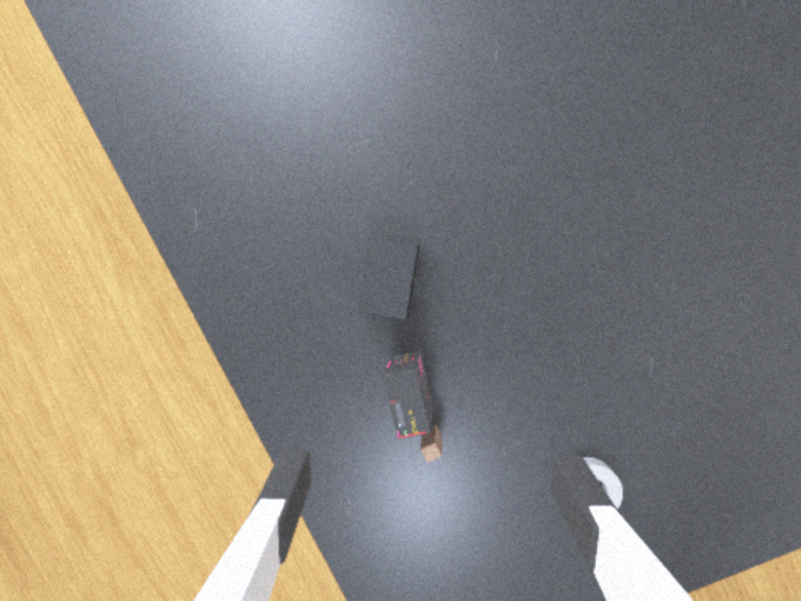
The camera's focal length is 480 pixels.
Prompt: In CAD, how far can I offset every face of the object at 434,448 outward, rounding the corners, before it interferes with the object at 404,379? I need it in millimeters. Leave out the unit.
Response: 21

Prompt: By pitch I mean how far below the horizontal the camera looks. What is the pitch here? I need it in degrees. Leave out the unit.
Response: 83

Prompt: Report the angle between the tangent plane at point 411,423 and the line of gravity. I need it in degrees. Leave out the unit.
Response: 90

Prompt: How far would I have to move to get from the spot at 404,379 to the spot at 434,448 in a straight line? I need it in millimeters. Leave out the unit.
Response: 85

